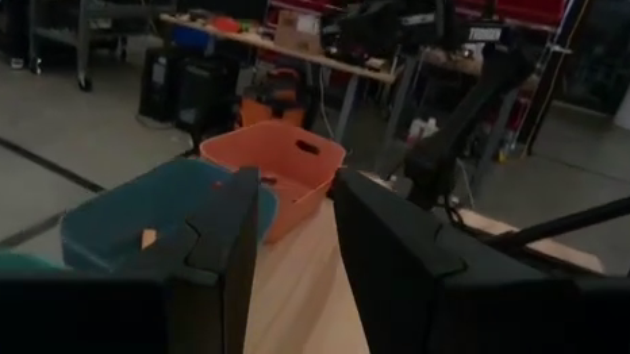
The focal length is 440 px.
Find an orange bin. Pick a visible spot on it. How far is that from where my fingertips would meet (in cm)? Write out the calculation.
Where the fingertips would meet: pixel (304, 191), depth ~ 11.0 cm
Orange bin: pixel (298, 158), depth ~ 91.8 cm
Forward = object depth - fingertip depth = 91.8 - 11.0 = 80.8 cm
Right of the fingertips ~ 6.2 cm
Down from the fingertips ~ 7.1 cm
Distance = sqrt(forward**2 + right**2 + down**2) = sqrt(80.8**2 + 6.2**2 + 7.1**2) = 81.3 cm
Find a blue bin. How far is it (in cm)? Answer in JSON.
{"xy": [150, 203], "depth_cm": 61.8}
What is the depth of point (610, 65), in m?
4.811
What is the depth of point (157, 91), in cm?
338.0
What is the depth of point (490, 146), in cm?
314.2
